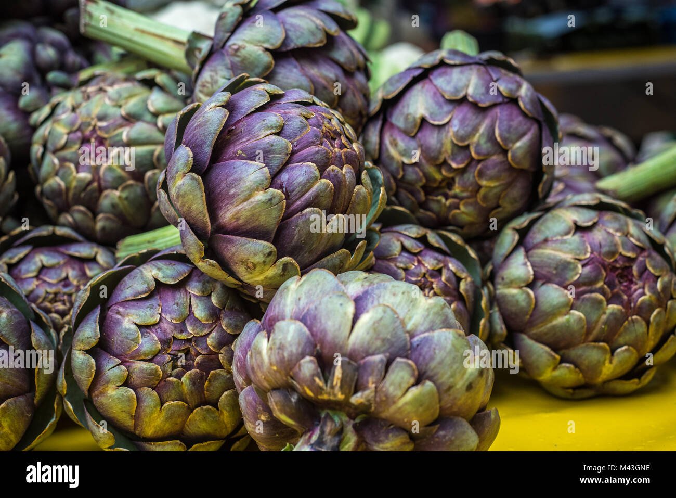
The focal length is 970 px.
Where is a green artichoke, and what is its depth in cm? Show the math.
Pixel: (362, 369)
Edges: (234, 350), (490, 387)
Span in the image = sqrt((490 - 234)^2 + (387 - 350)^2) = 259 px
Real span ≈ 10.0 cm
Distance = focal length * real span / span in the image = 970 * 10.0 / 259 = 37.5 cm
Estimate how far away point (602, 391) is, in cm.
50.2
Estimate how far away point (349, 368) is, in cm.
37.0
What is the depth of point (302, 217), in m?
0.411
